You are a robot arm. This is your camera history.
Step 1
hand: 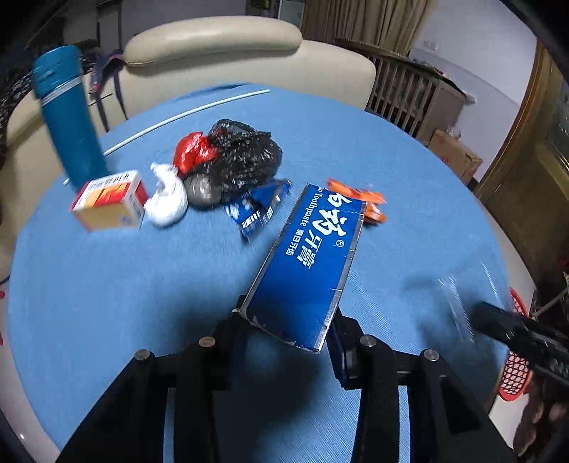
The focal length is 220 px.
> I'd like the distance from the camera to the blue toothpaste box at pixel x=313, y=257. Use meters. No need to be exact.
Looks like 0.10 m.
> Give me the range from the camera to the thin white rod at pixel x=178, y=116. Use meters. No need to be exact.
Estimated at 0.37 m.
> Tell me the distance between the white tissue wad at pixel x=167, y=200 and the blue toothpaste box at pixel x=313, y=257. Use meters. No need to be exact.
Straight line: 0.16 m.
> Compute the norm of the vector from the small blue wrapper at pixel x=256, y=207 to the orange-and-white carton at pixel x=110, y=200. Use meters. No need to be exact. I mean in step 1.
The distance is about 0.15 m.
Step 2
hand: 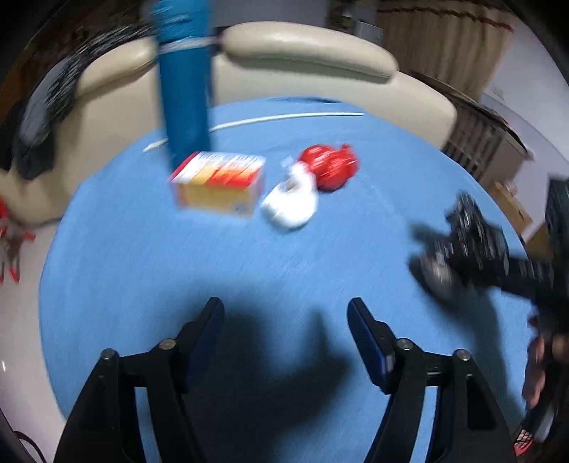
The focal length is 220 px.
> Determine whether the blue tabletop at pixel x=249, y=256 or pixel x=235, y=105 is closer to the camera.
The blue tabletop at pixel x=249, y=256 is closer to the camera.
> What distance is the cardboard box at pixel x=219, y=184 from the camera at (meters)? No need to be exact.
Maybe 0.18 m.
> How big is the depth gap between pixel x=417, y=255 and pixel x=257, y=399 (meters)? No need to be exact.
0.09 m.
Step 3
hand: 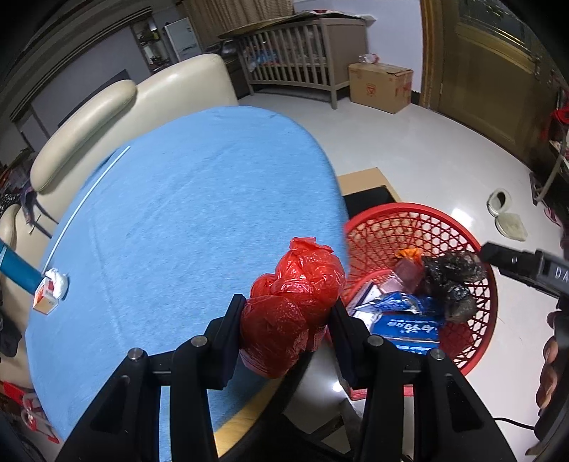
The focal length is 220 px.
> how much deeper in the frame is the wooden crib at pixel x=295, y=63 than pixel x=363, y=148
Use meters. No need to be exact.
Estimated 0.24 m.
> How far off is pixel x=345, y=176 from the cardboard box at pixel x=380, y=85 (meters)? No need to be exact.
Approximately 1.49 m.
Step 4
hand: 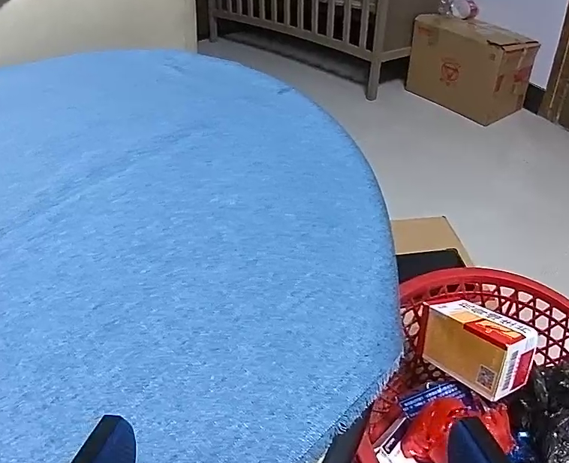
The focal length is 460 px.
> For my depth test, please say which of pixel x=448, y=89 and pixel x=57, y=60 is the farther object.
The farther one is pixel x=448, y=89.
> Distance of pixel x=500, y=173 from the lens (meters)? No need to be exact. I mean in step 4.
Roughly 1.54 m.
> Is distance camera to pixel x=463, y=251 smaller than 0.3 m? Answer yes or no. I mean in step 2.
Yes.
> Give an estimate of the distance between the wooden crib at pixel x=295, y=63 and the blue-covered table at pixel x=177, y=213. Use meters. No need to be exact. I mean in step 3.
Estimated: 1.95 m.
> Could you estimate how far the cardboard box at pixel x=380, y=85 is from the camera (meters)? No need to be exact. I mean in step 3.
Close to 1.28 m.
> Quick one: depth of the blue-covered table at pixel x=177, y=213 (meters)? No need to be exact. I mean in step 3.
Estimated at 0.28 m.
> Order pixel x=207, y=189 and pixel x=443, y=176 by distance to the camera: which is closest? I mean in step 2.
Pixel x=207, y=189 is closer to the camera.
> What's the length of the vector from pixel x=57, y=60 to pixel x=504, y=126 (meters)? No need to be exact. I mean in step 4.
I get 1.79 m.
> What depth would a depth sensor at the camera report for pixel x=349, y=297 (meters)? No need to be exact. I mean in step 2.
Approximately 0.17 m.
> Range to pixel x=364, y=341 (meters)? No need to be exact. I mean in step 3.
Depth: 0.08 m.
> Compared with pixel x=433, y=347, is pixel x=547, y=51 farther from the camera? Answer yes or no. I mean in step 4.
Yes.
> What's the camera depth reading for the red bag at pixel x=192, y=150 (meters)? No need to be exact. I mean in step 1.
Roughly 0.21 m.
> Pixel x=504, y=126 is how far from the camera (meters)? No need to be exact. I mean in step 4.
Approximately 1.84 m.
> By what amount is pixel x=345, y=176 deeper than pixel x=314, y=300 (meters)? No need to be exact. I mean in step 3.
About 0.38 m.
